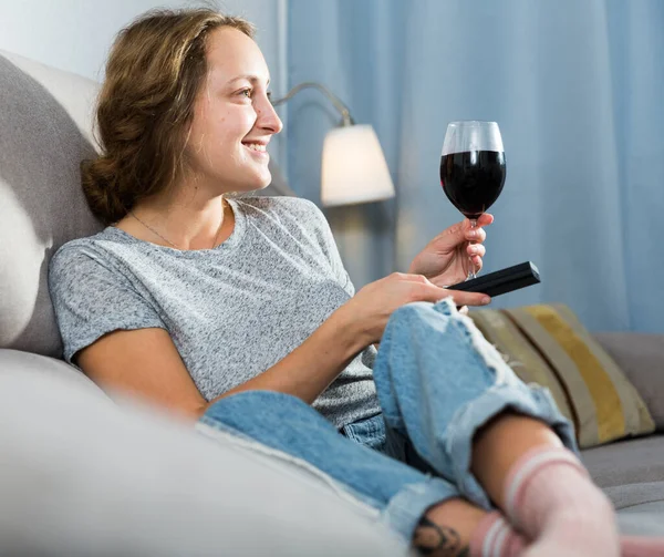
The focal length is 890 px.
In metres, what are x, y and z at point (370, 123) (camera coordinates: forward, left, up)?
(3.07, -0.13, 0.53)

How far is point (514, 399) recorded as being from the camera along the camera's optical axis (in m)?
0.80

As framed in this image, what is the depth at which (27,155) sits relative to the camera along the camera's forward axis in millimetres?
1297

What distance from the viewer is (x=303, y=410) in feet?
2.97

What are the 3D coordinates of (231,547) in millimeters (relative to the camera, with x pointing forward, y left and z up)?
(591, 66, -178)

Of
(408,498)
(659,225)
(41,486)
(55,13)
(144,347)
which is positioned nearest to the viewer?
(41,486)

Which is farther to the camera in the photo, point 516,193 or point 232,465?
point 516,193

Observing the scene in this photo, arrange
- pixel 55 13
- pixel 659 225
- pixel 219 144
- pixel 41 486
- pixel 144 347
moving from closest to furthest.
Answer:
pixel 41 486 → pixel 144 347 → pixel 219 144 → pixel 55 13 → pixel 659 225

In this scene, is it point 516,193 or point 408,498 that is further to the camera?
point 516,193

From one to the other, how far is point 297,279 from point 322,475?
0.69m

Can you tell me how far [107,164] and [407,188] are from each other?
1614 mm

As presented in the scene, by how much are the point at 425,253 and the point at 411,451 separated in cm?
55

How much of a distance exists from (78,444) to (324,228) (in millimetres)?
1078

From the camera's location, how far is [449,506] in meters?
0.77

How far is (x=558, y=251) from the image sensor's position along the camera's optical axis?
2.77m

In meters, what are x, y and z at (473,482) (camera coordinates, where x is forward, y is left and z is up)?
(0.79, -0.13, -0.18)

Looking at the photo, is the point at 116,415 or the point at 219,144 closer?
the point at 116,415

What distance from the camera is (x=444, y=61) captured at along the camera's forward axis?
2.90 m

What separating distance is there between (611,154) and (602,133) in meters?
0.07

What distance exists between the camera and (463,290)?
44.1 inches

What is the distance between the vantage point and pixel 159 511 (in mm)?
608

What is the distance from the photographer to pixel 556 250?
9.09 feet

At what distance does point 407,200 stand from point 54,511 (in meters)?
2.42
